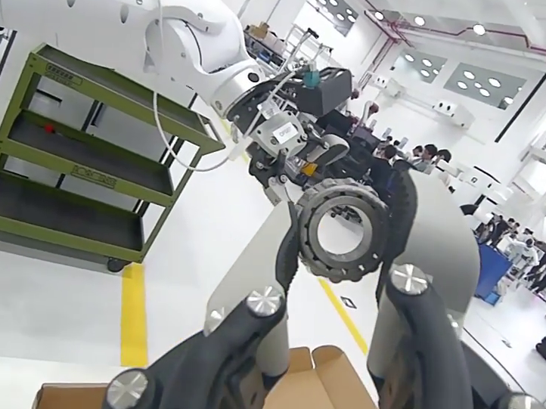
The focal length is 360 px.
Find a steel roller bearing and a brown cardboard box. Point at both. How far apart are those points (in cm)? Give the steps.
Steel roller bearing: pixel (335, 193), depth ~ 12.4 cm
Brown cardboard box: pixel (322, 401), depth ~ 60.0 cm
Offset in the image plane ~ 33.9 cm
Depth offset = 60.0 - 12.4 = 47.6 cm
Total distance = sqrt(offset in the image plane**2 + depth offset**2) = sqrt(33.9**2 + 47.6**2) = 58.4 cm
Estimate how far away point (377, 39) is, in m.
6.72
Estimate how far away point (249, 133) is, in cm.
42.2
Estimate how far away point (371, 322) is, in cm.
243.4
